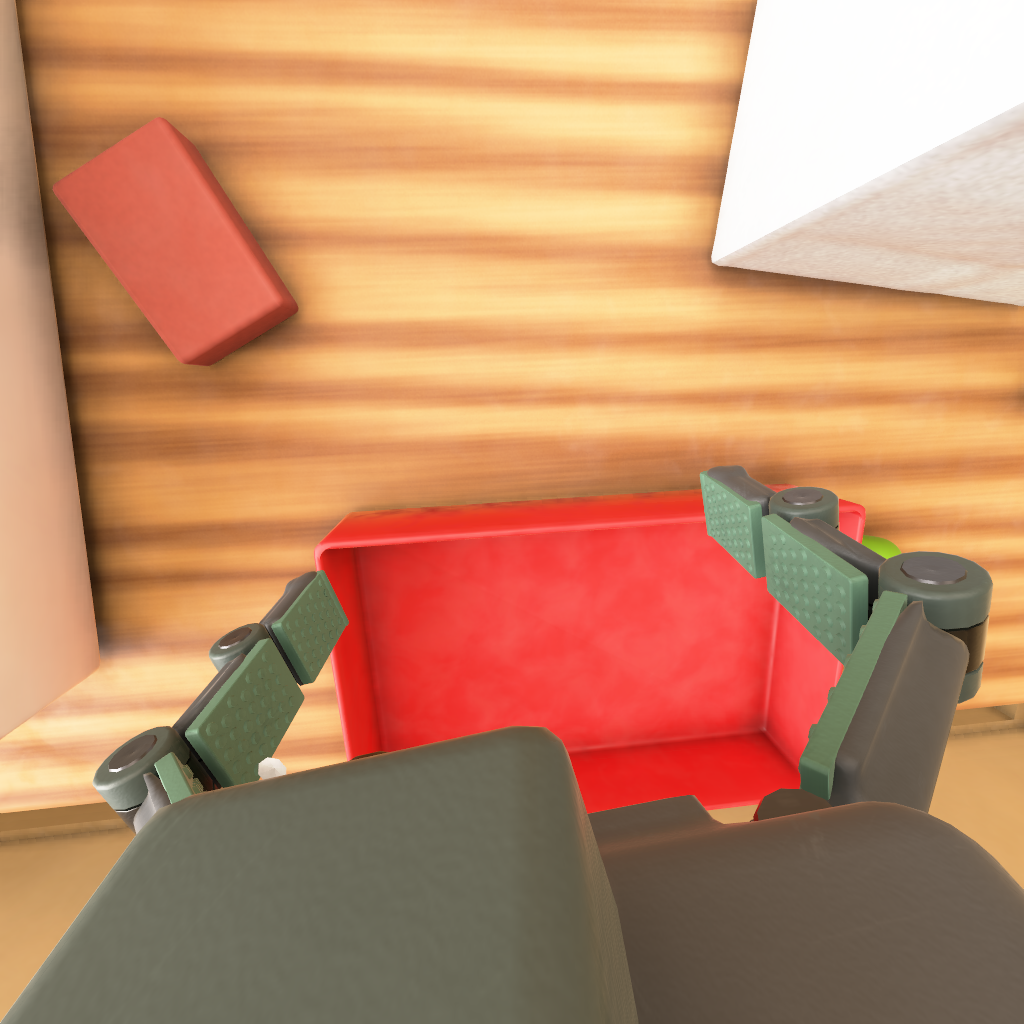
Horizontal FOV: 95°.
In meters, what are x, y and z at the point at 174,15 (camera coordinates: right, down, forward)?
(-0.231, -0.340, 0.322)

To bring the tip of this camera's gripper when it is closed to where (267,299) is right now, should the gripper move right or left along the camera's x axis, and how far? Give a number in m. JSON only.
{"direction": "left", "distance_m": 0.175}

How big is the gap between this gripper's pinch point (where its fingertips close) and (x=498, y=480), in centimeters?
25.6

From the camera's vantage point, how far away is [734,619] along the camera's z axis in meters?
0.475

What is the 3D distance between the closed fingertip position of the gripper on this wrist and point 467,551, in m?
0.264

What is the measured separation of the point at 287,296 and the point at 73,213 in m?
0.134

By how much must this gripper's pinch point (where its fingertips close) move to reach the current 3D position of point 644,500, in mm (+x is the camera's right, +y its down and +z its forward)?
(114, -24, 234)

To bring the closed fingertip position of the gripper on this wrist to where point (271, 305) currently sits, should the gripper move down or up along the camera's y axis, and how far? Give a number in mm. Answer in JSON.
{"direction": "up", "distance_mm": 162}

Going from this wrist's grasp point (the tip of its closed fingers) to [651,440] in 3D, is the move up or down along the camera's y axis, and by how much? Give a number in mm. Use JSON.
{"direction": "up", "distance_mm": 79}

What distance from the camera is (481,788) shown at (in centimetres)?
2.8

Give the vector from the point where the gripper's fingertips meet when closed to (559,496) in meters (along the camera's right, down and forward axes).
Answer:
(0.043, -0.029, 0.261)

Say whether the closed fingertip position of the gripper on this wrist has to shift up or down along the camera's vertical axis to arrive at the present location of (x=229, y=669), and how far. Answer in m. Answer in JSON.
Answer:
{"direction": "down", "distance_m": 0.028}

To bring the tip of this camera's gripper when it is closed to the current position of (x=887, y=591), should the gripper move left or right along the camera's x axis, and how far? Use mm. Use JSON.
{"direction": "right", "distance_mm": 69}

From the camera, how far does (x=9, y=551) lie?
1.056 ft

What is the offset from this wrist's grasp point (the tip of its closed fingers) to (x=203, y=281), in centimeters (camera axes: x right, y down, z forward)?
(-21.6, -17.5, 15.7)

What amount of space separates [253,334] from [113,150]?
12.8cm

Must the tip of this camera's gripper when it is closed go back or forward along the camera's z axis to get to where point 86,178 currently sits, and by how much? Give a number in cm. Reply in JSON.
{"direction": "forward", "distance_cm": 13.6}

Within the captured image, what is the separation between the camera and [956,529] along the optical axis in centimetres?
47.9

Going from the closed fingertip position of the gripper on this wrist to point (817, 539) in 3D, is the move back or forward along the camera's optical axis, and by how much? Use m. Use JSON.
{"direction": "back", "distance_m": 0.065}

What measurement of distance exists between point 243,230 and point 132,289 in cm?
8.6
